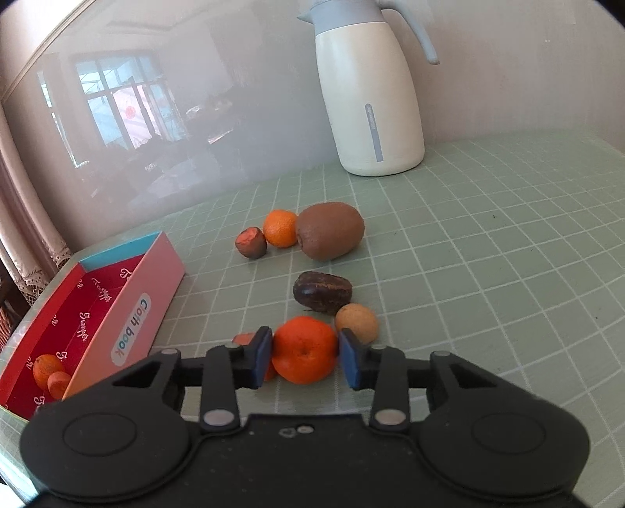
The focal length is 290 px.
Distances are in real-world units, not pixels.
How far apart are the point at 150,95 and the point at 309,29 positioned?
0.31m

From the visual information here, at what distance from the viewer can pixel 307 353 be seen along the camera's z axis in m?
0.13

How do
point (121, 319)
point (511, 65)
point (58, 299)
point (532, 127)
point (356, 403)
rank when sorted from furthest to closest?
1. point (532, 127)
2. point (511, 65)
3. point (58, 299)
4. point (121, 319)
5. point (356, 403)

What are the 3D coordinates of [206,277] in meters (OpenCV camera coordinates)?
(-0.107, 0.013, 0.299)

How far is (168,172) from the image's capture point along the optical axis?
1.669ft

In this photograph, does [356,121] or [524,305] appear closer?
[524,305]

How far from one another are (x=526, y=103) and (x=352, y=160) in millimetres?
394

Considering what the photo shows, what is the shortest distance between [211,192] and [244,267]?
30.5cm

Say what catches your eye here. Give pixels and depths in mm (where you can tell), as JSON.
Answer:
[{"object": "tan round fruit", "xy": [358, 323]}, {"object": "red-lined box", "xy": [91, 312], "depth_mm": 308}, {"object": "orange mandarin", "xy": [305, 349], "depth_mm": 132}, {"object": "dark brown fruit", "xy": [323, 292], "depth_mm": 188}, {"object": "reddish fruit", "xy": [252, 242], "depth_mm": 284}, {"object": "small mandarin", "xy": [279, 228], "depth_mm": 281}]

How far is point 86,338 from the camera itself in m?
0.26

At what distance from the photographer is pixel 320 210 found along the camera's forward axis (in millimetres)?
245

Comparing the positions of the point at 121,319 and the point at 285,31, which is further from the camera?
the point at 285,31

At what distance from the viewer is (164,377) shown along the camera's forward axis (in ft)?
0.23

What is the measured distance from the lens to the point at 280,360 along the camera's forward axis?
0.14m

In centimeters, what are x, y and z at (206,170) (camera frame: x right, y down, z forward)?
(-18.8, -17.9, 50.6)

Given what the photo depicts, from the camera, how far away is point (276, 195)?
0.42 meters

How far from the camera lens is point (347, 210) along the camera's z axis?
0.24 meters

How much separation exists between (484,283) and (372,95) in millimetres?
261
